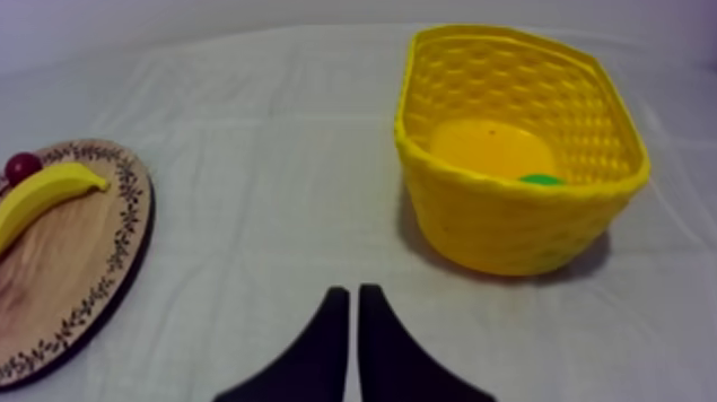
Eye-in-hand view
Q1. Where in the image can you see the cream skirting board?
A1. I can't find the cream skirting board in this picture.

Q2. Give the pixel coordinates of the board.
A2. <79, 280>

